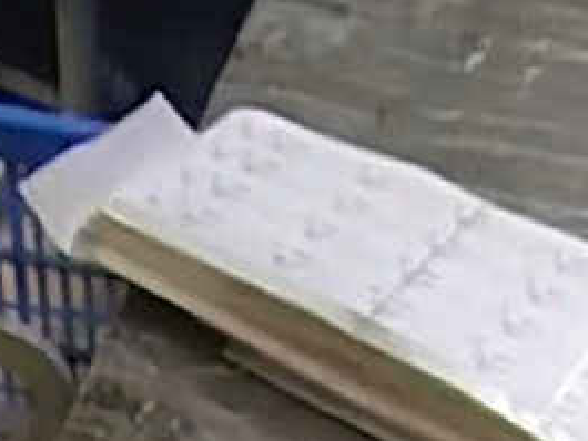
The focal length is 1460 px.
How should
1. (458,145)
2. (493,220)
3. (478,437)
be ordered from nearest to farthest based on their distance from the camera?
(478,437) → (493,220) → (458,145)

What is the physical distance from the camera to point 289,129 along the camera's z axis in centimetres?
59.5

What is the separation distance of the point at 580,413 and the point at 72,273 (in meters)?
0.55

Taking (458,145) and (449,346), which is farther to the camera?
(458,145)

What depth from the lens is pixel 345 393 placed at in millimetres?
525

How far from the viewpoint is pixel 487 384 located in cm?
50.3

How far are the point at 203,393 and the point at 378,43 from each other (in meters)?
0.23

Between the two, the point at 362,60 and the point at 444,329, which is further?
the point at 362,60

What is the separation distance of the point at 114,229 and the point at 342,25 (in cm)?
17.4

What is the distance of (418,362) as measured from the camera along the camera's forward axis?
50.7cm

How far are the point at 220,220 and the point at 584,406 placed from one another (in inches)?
6.02

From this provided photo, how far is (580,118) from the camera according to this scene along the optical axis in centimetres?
67.5

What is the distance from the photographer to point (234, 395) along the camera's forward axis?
0.53 metres

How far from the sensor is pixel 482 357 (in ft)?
1.66

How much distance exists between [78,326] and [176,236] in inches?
19.13

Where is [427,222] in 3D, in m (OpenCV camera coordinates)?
(0.050, 0.001, 0.548)

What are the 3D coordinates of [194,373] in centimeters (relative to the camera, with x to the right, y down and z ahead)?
(-3.7, 5.7, 54.2)

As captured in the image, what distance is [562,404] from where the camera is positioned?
49.9 centimetres

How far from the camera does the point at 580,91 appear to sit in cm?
69.0

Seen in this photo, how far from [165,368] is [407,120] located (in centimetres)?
18.4

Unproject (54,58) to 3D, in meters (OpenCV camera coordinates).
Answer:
(-0.249, -0.168, 1.545)

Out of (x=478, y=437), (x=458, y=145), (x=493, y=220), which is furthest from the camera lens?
(x=458, y=145)

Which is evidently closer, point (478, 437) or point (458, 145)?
point (478, 437)
